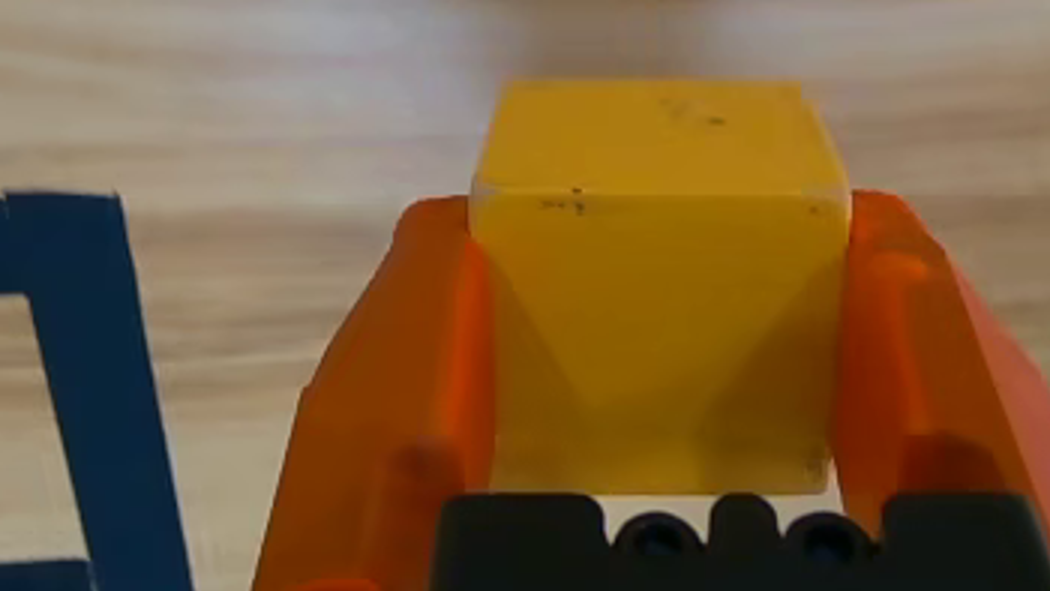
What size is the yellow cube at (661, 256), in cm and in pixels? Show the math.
Real span: about 5.2 cm
Edges: (661, 82), (661, 490)
Apparent span = 490 - 82 = 408 px
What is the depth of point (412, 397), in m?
0.110
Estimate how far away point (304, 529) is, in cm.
9.7
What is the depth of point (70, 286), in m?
0.213
